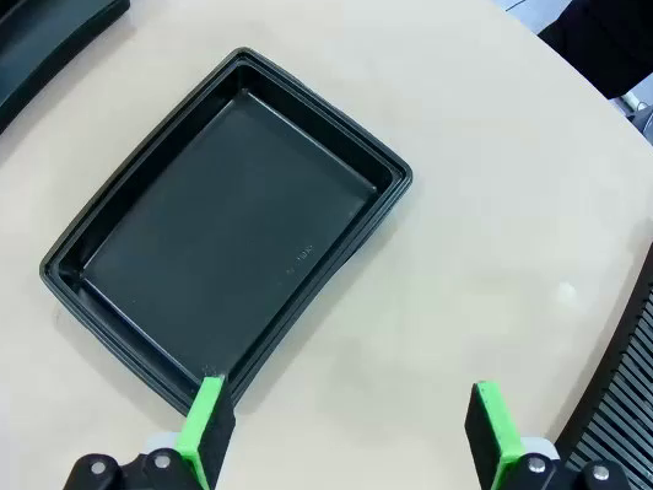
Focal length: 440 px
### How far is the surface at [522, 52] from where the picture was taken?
Approximately 32.8 centimeters

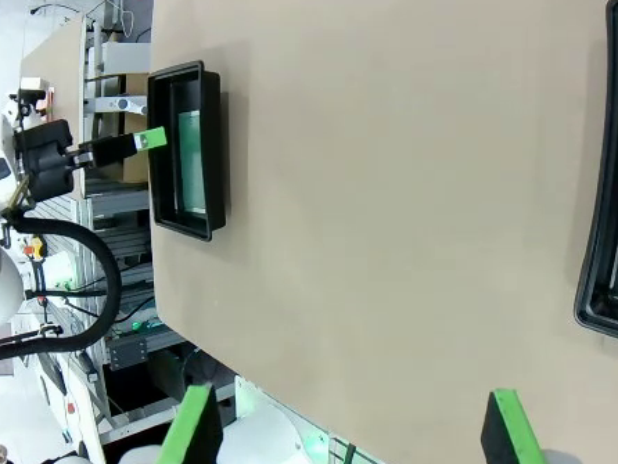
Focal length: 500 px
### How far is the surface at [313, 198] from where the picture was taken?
Approximately 45.1 centimeters

